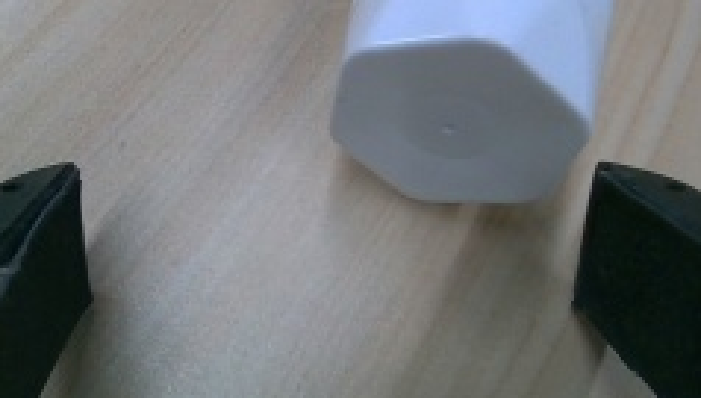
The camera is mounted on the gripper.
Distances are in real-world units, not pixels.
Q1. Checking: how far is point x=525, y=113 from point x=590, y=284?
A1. 1.2 in

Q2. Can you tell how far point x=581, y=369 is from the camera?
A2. 4.4 in

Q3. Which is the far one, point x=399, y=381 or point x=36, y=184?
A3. point x=399, y=381

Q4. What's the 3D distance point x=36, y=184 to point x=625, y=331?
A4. 3.1 in

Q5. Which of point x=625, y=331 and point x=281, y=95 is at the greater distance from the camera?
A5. point x=281, y=95

